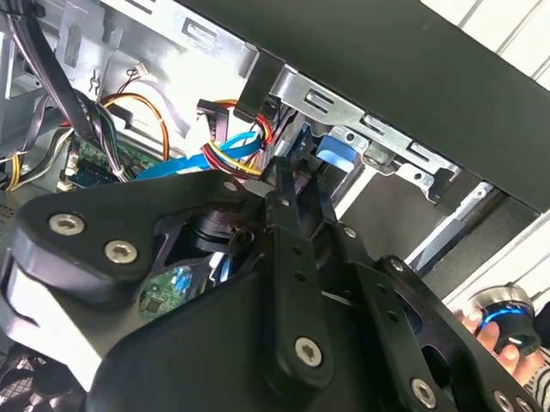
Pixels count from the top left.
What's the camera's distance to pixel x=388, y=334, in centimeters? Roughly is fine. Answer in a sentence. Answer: Looking through the camera, pixel x=388, y=334 is about 8 centimeters away.
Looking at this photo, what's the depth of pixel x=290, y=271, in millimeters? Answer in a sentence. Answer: The estimated depth of pixel x=290, y=271 from the camera is 81 millimeters.
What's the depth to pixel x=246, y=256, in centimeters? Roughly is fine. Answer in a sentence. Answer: Pixel x=246, y=256 lies at roughly 11 centimeters from the camera.
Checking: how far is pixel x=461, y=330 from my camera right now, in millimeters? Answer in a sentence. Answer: The range from the camera to pixel x=461, y=330 is 96 millimeters.
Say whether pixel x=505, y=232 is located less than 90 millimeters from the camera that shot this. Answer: no
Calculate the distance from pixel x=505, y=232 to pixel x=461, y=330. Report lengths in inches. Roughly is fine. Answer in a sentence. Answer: The straight-line distance between pixel x=505, y=232 and pixel x=461, y=330 is 3 inches.
